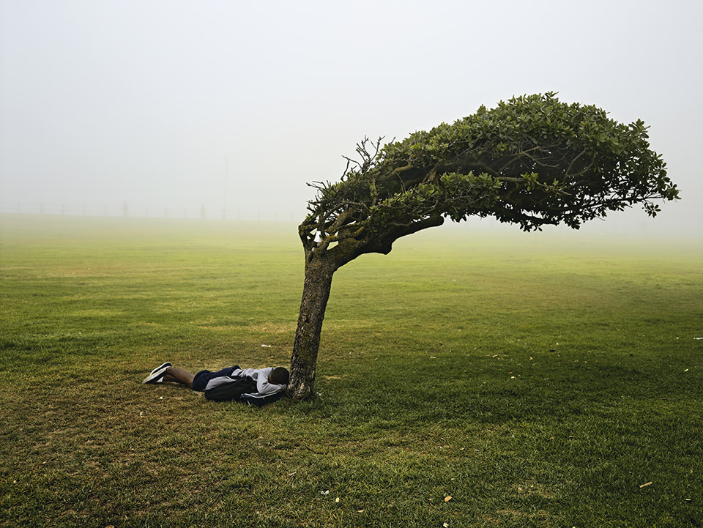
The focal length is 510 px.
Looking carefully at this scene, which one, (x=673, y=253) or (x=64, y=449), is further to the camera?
(x=673, y=253)

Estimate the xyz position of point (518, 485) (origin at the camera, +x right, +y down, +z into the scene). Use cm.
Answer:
(181, 240, 553)

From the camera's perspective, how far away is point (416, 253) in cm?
4578

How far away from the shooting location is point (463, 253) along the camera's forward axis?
153 ft

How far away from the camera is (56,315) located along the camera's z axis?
14.1 m

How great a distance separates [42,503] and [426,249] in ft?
162

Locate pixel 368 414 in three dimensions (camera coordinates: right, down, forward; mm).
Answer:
(256, 2240, 7586)

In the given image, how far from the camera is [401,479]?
5633 millimetres

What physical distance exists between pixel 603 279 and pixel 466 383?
21.0 meters

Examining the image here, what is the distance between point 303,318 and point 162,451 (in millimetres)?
2832

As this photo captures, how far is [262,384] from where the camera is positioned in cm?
803

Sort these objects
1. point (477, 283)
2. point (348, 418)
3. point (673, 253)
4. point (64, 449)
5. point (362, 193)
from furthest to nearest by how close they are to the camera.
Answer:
1. point (673, 253)
2. point (477, 283)
3. point (362, 193)
4. point (348, 418)
5. point (64, 449)

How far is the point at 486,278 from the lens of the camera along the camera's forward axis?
26.4 m

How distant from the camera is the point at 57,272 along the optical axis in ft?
78.6

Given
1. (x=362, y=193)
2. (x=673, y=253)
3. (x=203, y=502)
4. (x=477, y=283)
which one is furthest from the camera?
(x=673, y=253)

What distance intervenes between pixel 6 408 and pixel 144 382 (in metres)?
1.95

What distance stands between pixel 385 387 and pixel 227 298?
11.0 meters

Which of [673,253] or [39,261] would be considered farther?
[673,253]

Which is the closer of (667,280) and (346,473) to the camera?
(346,473)

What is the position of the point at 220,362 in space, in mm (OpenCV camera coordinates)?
(-2641, 1972, 10266)

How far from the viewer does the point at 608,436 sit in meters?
6.77

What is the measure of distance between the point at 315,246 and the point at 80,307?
34.6 ft

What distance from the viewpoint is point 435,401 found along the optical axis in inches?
320
